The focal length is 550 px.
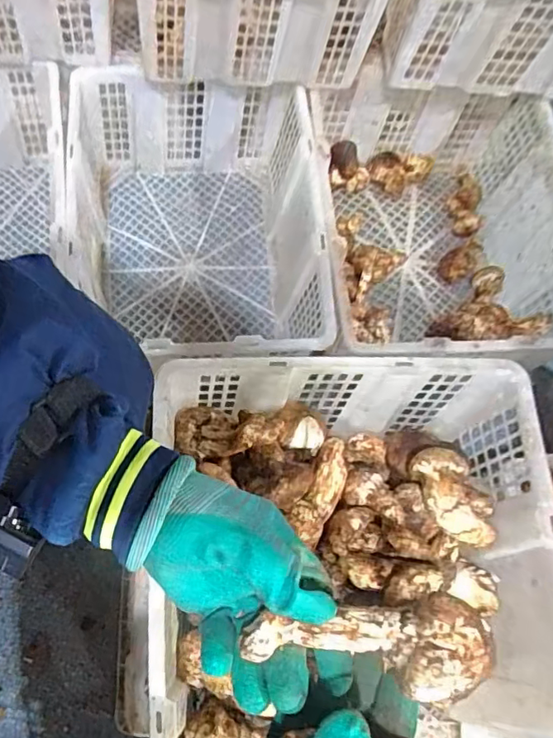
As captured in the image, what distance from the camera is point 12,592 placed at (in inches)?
26.03

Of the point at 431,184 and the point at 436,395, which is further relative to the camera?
the point at 431,184

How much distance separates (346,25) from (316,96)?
0.126m

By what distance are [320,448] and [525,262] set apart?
1.795 feet

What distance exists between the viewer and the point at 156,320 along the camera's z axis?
2.942 ft

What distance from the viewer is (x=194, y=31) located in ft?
2.735

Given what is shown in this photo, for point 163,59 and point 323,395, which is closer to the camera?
point 323,395

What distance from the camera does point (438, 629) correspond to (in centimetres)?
25.9

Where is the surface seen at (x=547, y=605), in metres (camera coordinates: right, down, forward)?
(0.227, 0.214, 0.493)

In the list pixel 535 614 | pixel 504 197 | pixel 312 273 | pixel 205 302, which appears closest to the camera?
pixel 535 614

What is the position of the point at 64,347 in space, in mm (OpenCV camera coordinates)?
(-119, -8, 292)

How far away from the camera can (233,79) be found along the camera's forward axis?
0.899m

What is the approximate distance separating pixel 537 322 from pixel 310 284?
12.75 inches

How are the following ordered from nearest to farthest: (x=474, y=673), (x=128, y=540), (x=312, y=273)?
(x=474, y=673)
(x=128, y=540)
(x=312, y=273)

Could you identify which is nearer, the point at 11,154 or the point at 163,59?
the point at 163,59

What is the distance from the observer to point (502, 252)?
994mm

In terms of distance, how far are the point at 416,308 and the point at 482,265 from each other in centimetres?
12.1

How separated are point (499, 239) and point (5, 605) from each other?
93.0 centimetres

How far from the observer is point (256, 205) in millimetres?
1010

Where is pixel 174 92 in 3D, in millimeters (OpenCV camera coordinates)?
(-172, -389, 908)

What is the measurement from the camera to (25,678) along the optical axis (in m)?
0.615

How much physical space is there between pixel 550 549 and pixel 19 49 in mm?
899

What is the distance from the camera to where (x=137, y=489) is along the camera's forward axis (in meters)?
0.284
